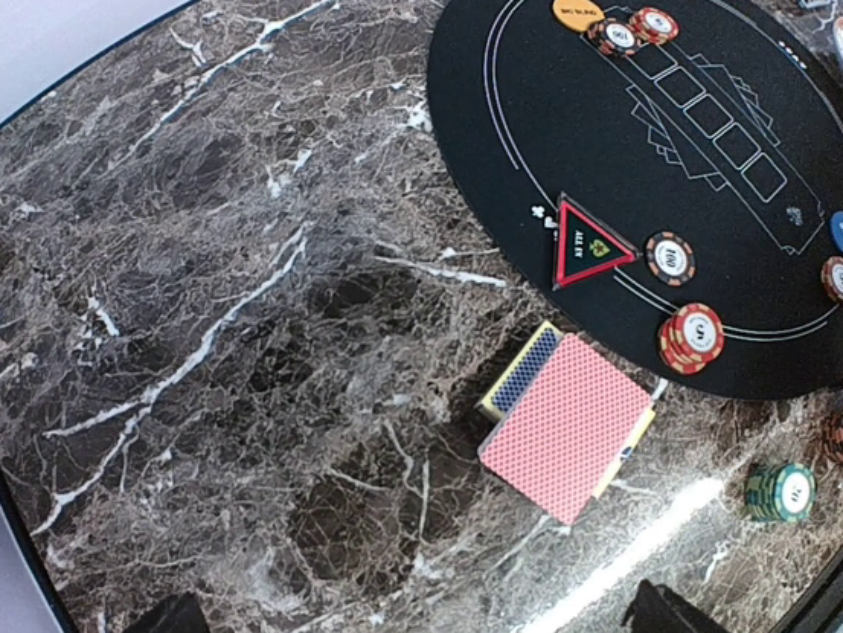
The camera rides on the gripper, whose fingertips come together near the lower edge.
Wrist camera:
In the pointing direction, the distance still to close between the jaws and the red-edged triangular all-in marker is 26.6 cm.
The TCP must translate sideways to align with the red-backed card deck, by 7.8 cm right.
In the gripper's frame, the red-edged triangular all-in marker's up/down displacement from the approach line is 1.5 cm up.
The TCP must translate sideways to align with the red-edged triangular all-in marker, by 11.9 cm right.
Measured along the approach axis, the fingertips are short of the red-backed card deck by 16.6 cm.
